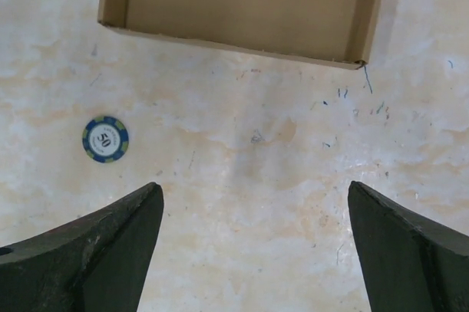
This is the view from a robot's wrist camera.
Operator: In the picture, is the round poker chip further left or further right than the plain brown corrugated-cardboard box at column 283, row 7?
1) right 2) left
Robot: 2)
Operator: To place the plain brown corrugated-cardboard box at column 283, row 7 at the round poker chip, would a person move it down or up in the picture?
1) up 2) down
Robot: 2)
Operator: Compared with 70 mm, is the round poker chip wider?
1) No 2) Yes
Robot: 1)
